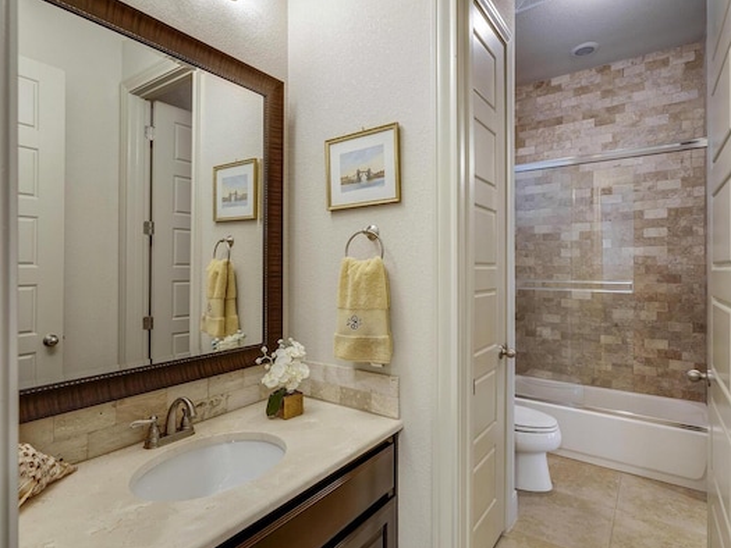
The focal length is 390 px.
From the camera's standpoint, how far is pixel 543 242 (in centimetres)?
329

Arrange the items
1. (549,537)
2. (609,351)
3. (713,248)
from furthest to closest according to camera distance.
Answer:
(609,351), (549,537), (713,248)

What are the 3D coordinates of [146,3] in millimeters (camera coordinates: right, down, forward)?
(-674, -835, 1216)

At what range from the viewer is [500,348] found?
5.92 feet

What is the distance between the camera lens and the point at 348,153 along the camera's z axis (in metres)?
1.49

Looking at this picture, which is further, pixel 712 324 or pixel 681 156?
pixel 681 156

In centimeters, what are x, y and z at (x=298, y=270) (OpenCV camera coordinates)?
(-28, -1, 165)

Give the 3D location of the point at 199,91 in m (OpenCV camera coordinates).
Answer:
(-0.57, -0.63, 1.35)

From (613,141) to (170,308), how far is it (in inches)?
126

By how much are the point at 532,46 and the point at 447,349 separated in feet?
8.24

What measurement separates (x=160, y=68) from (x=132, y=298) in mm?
726

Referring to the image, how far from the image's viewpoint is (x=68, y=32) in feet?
3.45

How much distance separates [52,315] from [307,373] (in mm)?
764

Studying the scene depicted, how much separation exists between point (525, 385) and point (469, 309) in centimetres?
226

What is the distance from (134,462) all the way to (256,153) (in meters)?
1.11

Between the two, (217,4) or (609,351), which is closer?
(217,4)

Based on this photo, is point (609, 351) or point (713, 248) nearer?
point (713, 248)

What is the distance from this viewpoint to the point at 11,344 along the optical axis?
1.25ft

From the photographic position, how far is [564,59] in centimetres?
288

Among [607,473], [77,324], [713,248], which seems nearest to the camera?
[77,324]

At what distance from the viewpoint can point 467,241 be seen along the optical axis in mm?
1346

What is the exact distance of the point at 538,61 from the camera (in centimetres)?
293

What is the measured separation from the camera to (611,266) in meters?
3.00
